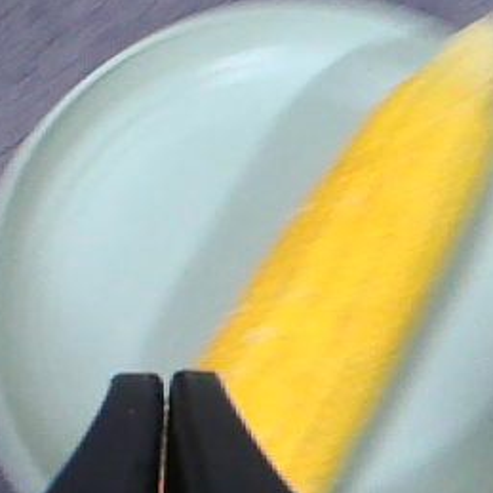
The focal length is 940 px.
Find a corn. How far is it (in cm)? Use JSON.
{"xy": [311, 345], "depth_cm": 24.1}
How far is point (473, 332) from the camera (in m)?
0.279
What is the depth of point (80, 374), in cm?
28.4
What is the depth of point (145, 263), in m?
0.299
